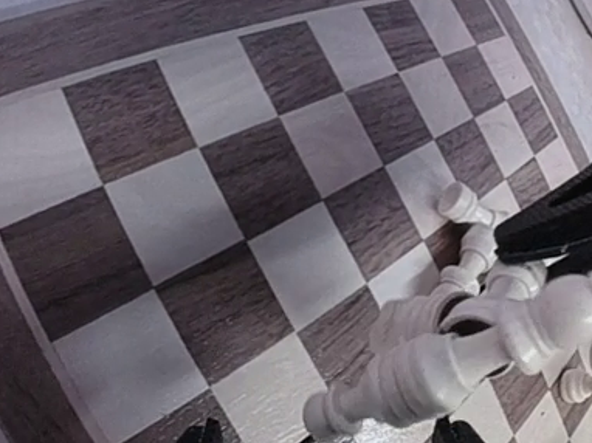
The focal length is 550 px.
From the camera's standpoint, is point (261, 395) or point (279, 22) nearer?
point (261, 395)

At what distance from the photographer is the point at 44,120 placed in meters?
0.13

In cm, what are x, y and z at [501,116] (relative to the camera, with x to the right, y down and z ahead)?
(9.3, -4.7, 23.4)

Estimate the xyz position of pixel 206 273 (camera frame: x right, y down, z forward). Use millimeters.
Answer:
(-24, 14, 147)

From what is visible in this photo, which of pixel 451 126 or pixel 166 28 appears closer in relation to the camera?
pixel 166 28

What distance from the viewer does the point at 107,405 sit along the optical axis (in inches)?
4.93

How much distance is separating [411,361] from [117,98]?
0.10 metres

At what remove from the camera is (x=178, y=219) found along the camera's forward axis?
0.15 meters

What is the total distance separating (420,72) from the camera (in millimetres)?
212

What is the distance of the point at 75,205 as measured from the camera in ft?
0.44

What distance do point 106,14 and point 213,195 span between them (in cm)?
6.3

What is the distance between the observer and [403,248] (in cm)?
18.5

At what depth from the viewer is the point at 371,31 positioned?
0.666 ft

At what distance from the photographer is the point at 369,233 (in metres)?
0.18

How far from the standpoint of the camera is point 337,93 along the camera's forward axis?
0.19 meters

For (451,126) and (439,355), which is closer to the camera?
(439,355)

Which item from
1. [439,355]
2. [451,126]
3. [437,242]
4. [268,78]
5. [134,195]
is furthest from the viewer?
[451,126]

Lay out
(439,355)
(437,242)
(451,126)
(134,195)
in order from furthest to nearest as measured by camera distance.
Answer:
(451,126) → (437,242) → (134,195) → (439,355)

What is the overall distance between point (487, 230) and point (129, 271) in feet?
0.40

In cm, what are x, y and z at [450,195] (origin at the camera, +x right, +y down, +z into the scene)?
(5.5, -0.9, 19.1)

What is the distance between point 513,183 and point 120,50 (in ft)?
0.56

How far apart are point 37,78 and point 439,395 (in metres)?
0.12

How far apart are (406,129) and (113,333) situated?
0.13 m
